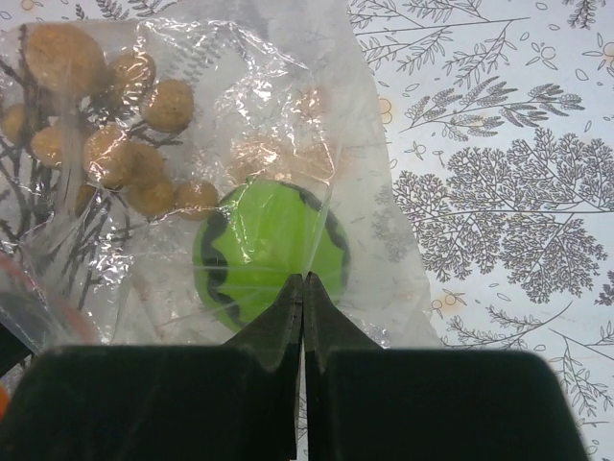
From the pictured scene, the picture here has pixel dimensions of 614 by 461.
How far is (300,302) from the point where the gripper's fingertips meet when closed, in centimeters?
3.6

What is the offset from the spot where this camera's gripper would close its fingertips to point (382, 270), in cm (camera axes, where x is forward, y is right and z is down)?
(9.2, 4.9, 0.4)

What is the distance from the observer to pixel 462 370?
0.03 m

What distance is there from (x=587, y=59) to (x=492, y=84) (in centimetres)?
5.8

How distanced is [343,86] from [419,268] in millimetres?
125

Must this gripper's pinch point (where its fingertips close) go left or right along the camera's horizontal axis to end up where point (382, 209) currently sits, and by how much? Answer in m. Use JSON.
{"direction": "right", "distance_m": 0.049}

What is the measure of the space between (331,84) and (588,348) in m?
0.23

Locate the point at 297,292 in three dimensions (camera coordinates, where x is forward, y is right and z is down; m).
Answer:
(0.123, -0.003, 0.019)

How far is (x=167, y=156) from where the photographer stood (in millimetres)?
258

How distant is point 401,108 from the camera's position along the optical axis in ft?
0.78

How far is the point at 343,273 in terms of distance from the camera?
0.24 m

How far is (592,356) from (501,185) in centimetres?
12.0

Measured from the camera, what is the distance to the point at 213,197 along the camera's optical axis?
246 mm

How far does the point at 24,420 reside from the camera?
31mm

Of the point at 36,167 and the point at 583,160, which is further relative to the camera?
the point at 36,167

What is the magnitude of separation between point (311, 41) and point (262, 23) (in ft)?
0.11

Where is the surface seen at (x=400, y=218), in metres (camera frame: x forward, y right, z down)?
(0.240, 0.059, -0.010)

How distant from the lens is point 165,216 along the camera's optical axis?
0.827 feet

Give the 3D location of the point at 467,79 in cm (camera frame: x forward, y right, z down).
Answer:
(23.5, 10.1, -9.7)

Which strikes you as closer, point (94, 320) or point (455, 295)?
point (455, 295)

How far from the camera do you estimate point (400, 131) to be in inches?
9.39

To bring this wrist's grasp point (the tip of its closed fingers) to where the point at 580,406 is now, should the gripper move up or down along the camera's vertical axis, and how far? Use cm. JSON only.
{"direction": "down", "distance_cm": 8.8}

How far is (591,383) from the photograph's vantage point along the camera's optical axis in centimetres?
23.2

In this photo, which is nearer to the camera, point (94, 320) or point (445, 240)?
point (445, 240)

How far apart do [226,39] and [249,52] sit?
0.02 metres
